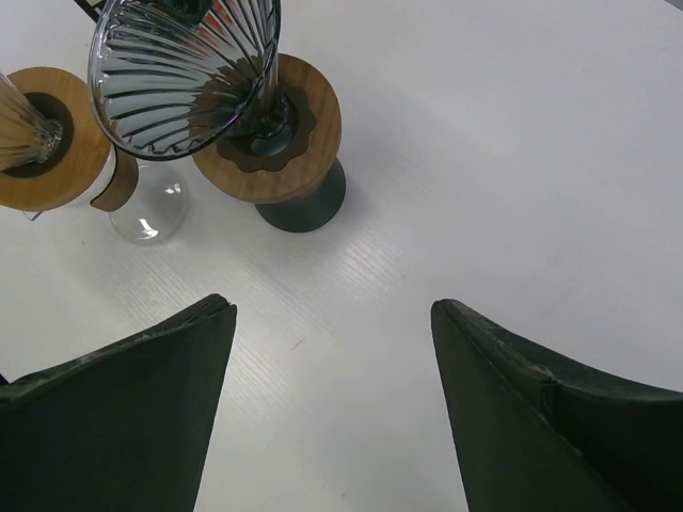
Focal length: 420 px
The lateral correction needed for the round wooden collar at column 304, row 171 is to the left.
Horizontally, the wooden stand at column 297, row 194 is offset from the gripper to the left.
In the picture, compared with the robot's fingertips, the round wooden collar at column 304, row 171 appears higher.
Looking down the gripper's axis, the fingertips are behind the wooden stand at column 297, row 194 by 11.5 centimetres.
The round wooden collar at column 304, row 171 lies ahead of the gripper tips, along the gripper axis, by 12.3 centimetres.
